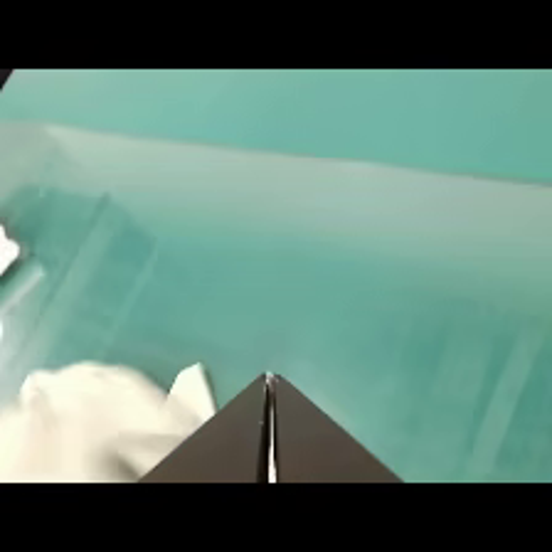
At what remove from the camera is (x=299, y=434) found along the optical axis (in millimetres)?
124

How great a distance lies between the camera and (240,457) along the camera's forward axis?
0.114m

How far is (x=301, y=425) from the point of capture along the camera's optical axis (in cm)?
13.0

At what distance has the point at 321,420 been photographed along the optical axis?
133 mm

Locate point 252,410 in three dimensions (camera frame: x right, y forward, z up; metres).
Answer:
(0.003, 0.140, -0.026)

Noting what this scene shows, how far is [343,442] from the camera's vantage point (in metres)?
0.121

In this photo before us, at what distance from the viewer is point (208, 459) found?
0.367 ft

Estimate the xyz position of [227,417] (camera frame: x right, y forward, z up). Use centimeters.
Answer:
(-0.3, 13.5, -2.7)

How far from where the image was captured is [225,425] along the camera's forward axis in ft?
0.426

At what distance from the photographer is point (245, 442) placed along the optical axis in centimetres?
12.1

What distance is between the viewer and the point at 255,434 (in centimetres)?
12.5

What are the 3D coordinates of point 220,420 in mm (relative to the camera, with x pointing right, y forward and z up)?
(-5, 133, -27)
